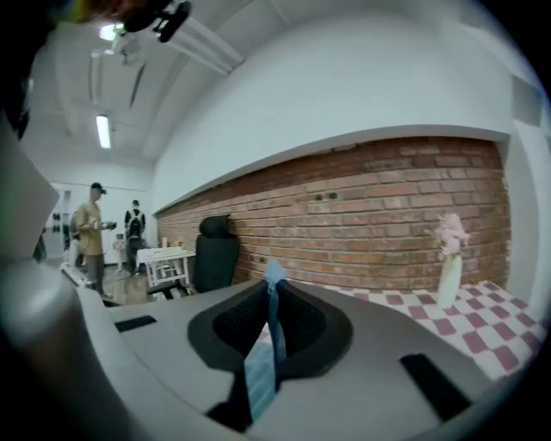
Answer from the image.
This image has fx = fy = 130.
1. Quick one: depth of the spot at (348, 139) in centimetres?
47.6
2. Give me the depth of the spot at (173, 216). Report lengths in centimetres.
191.8
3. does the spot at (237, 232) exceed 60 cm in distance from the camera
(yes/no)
yes
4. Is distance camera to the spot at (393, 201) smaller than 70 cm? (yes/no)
yes
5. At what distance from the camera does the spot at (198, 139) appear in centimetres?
115.5
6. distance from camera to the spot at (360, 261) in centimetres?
52.1
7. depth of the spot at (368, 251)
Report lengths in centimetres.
50.7
